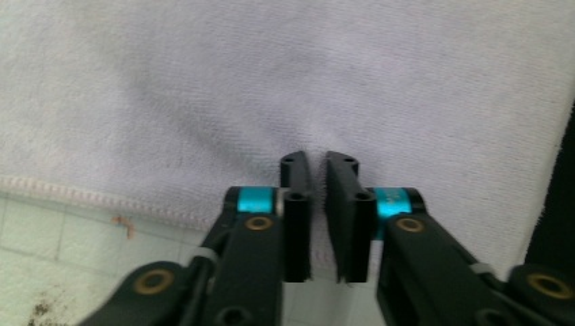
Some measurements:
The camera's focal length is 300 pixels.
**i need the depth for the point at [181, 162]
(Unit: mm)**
Somewhere near 111 millimeters.

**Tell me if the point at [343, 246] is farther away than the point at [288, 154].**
no

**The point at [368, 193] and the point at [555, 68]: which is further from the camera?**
The point at [555, 68], by depth.

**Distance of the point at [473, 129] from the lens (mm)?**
Depth: 108 millimeters.

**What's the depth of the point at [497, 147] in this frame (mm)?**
About 108 millimeters from the camera.

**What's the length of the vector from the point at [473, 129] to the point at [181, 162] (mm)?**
I'd say 110 millimeters.

